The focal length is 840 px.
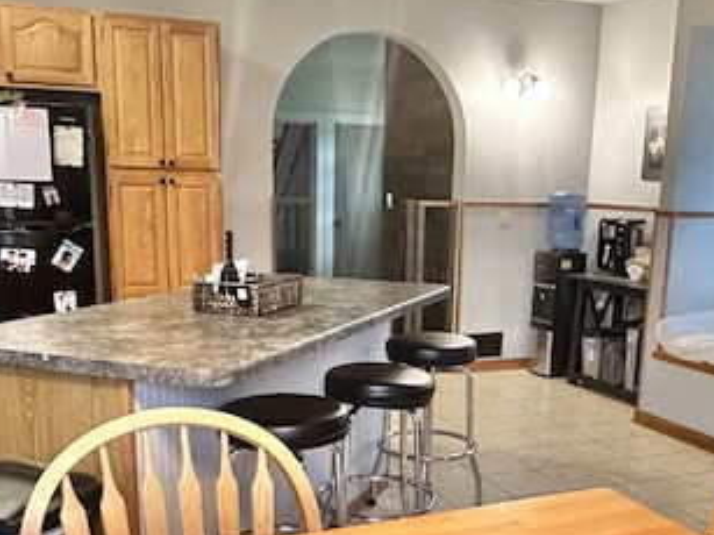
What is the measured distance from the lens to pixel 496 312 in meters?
6.29

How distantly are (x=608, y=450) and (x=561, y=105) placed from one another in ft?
9.59

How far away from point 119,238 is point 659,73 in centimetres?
368

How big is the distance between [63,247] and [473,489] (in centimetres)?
249

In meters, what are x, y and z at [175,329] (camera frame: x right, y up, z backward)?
(-0.54, -0.19, -2.55)

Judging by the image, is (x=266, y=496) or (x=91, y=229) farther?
(x=91, y=229)

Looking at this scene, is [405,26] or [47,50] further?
[405,26]

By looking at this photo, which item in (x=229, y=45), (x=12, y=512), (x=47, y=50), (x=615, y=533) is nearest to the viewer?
(x=615, y=533)

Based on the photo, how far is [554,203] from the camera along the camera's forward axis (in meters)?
6.21

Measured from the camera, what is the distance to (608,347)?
5.59m

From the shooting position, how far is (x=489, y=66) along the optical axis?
20.1ft

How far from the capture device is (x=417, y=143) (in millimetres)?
7139

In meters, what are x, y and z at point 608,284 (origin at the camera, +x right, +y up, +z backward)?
(1.68, -0.12, -5.52)

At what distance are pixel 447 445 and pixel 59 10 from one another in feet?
9.95

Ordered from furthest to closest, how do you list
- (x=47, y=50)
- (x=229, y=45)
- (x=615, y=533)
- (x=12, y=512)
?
(x=229, y=45) > (x=47, y=50) > (x=12, y=512) > (x=615, y=533)

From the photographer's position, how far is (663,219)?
4759mm

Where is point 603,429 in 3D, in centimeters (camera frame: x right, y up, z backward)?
(145, -95, -476)

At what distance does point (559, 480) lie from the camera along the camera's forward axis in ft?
12.6

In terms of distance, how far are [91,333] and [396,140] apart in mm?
5359

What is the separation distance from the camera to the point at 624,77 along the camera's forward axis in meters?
6.12

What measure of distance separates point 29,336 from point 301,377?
109 cm

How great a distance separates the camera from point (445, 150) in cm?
665

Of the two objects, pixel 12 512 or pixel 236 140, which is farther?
pixel 236 140
